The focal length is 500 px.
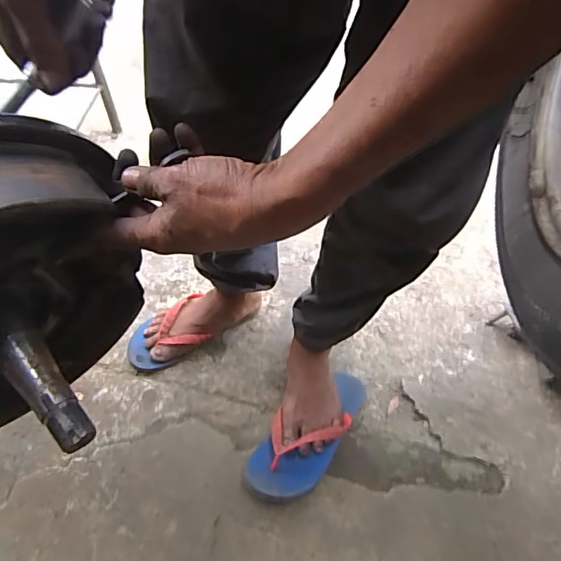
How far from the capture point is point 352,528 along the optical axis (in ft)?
2.439

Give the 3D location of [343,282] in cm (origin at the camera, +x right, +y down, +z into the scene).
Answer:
(8.7, 0.4, 71.3)

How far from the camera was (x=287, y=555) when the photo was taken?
28.28 inches

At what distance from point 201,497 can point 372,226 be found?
49.7cm

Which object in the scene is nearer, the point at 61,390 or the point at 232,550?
the point at 61,390

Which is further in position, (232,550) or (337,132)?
(232,550)

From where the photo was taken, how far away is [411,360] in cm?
93.4

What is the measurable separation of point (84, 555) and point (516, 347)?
2.653 ft

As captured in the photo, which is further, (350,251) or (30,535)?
(30,535)

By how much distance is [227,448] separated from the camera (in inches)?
31.76

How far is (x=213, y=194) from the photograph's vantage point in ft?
1.012

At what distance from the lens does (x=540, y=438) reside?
0.855 metres

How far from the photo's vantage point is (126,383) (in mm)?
862

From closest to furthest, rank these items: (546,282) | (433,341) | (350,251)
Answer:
(546,282), (350,251), (433,341)

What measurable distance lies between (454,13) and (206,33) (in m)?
0.287

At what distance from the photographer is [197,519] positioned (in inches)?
29.07

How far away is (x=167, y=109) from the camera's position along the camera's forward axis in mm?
559

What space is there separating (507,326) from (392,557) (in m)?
0.473

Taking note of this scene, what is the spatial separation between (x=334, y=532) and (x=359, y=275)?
0.384m

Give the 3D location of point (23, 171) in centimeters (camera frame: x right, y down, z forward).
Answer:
(-16.1, -6.8, 30.4)

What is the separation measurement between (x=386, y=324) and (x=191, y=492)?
1.548 feet

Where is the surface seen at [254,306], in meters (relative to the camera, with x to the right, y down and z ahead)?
(-0.052, 0.049, 0.950)

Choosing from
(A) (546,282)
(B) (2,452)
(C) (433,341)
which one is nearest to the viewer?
(A) (546,282)
